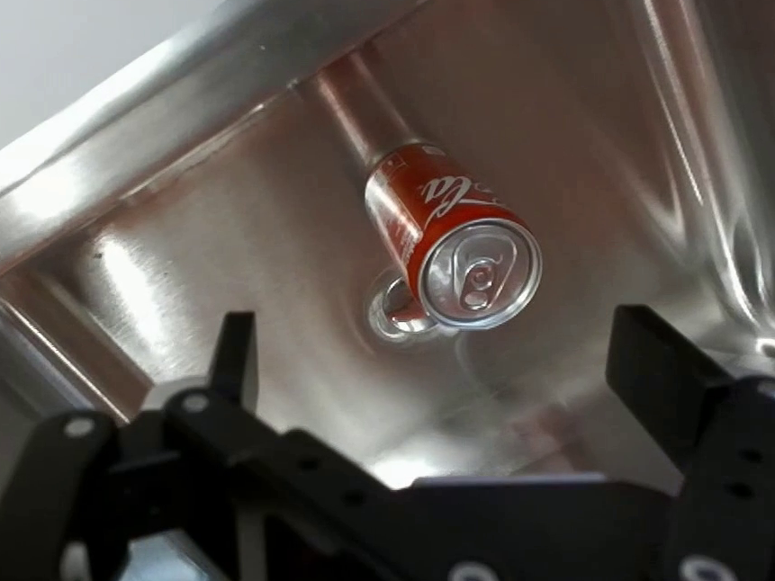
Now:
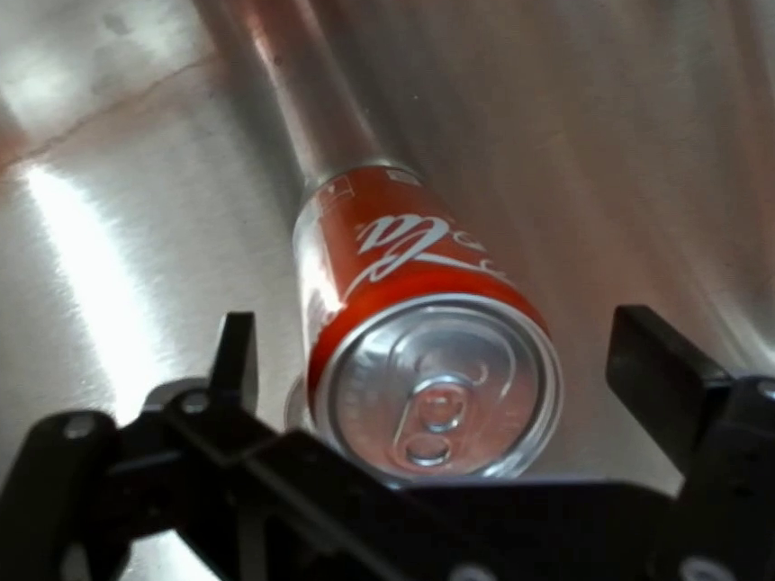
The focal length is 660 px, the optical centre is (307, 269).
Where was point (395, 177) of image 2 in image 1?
[429, 151]
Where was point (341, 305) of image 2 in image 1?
[422, 233]
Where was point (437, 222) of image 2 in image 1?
[463, 179]
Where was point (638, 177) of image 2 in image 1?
[573, 126]
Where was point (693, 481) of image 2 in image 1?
on the gripper
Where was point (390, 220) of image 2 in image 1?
[437, 181]
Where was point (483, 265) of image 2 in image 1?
[494, 201]
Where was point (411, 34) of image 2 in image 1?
[424, 60]
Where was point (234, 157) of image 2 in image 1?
[320, 152]
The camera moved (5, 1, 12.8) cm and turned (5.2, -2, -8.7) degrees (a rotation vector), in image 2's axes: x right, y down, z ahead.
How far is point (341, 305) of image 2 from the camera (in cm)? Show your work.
Match in image 1: (422, 233)
Lens distortion: small
Without the rotation = (422, 233) rotated by (-5.2, 2, 8.7) degrees = (445, 312)
Parallax in x = 445 - 341 = 104 px
Pixels from centre = 445 - 307 = 138 px
Depth = (focal length * move right - pixels from centre * move ahead) / parallax = (660 * 5 - 138 * 12.8) / 104 = (3300 - 1766.4) / 104 = 1533.6 / 104 = 14.7 cm
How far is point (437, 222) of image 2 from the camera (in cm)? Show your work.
Match in image 1: (463, 179)
Lens distortion: small
Without the rotation = (463, 179) rotated by (-5.2, 2, 8.7) degrees = (494, 265)
Parallax in x = 494 - 437 = 57 px
Pixels from centre = 494 - 307 = 187 px
Depth = (focal length * move right - pixels from centre * move ahead) / parallax = (660 * 5 - 187 * 12.8) / 57 = (3300 - 2393.6) / 57 = 906.4 / 57 = 15.9 cm
